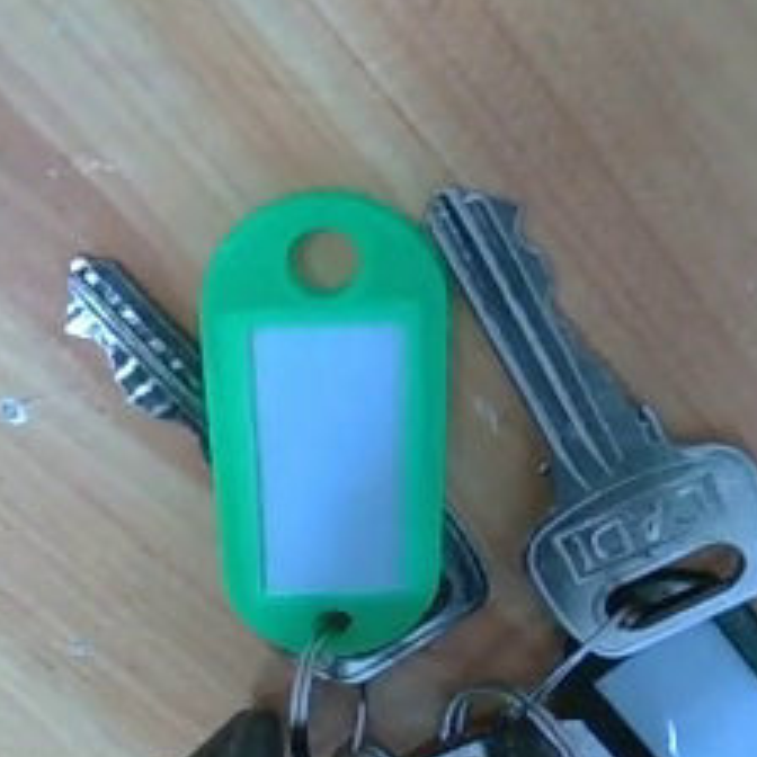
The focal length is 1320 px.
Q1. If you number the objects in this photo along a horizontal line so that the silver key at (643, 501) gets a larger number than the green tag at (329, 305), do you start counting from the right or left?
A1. Left.

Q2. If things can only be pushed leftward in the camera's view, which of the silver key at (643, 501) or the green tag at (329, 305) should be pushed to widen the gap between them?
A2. The green tag.

